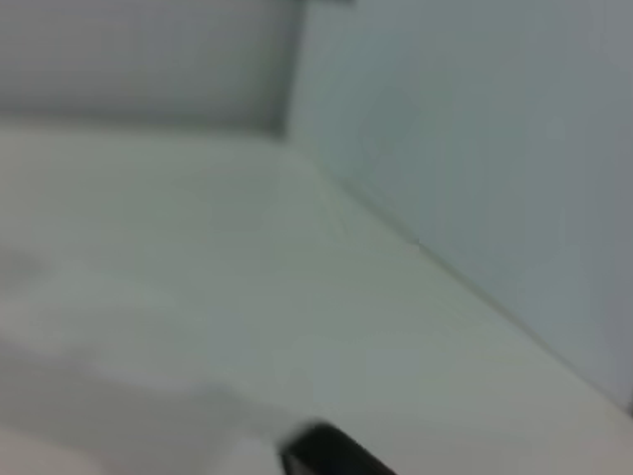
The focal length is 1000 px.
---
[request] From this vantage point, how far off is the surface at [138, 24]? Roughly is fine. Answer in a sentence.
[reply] Along the camera's viewing axis, the surface at [138, 24] is 72 centimeters out.
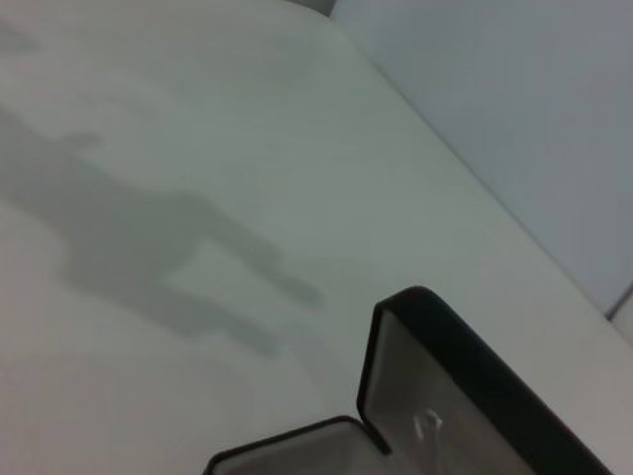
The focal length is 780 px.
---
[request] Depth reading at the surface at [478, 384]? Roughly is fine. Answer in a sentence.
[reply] Measured from the camera, the surface at [478, 384] is 21 centimeters away.
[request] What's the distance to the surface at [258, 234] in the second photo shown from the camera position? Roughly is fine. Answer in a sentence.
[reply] The depth of the surface at [258, 234] in the second photo shown is 38 centimeters.
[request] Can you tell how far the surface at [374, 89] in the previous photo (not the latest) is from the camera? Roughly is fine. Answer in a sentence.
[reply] The surface at [374, 89] in the previous photo (not the latest) lies at roughly 69 centimeters from the camera.
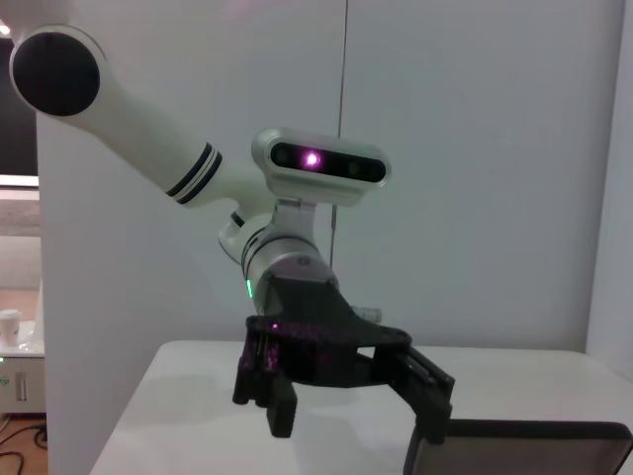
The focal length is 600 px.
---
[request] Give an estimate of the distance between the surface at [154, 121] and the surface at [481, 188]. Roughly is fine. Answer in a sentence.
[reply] The surface at [481, 188] lies at a distance from the surface at [154, 121] of about 50 centimeters.
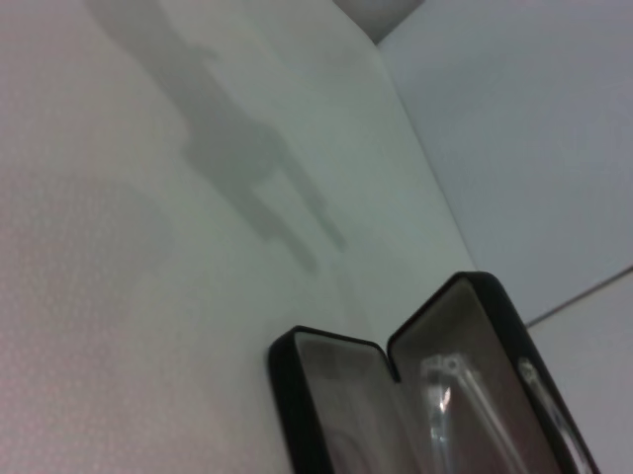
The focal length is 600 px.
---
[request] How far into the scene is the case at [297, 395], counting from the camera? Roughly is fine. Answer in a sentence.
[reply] In camera coordinates, the case at [297, 395] has a depth of 22 centimeters.
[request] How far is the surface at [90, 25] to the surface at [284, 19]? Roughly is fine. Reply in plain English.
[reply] Straight-line distance, the surface at [90, 25] to the surface at [284, 19]: 25 centimeters.
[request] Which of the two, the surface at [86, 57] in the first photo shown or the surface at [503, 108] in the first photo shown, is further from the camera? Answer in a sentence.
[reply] Out of the surface at [86, 57] in the first photo shown and the surface at [503, 108] in the first photo shown, the one further from the camera is the surface at [86, 57] in the first photo shown.
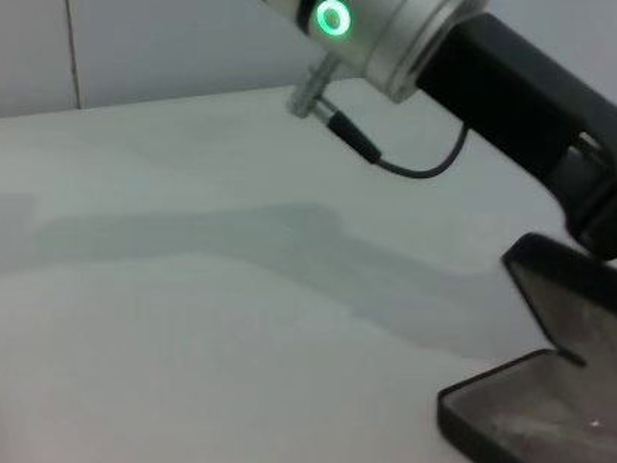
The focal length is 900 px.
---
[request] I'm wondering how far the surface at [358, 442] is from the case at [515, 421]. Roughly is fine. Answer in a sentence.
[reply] The distance of the case at [515, 421] from the surface at [358, 442] is about 6 centimeters.
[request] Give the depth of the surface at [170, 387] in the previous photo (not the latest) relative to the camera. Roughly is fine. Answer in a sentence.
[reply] The range from the camera to the surface at [170, 387] in the previous photo (not the latest) is 20 centimeters.
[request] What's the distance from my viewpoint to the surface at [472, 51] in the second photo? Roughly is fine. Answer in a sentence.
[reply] The depth of the surface at [472, 51] in the second photo is 56 centimeters.
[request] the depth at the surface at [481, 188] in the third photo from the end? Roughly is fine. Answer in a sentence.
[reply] The distance from the camera to the surface at [481, 188] in the third photo from the end is 81 centimeters.
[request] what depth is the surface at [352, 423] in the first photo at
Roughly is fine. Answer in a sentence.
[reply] The surface at [352, 423] in the first photo appears at a camera distance of 46 centimeters.
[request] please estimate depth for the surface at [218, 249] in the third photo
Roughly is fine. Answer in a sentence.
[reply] The range from the camera to the surface at [218, 249] in the third photo is 79 centimeters.
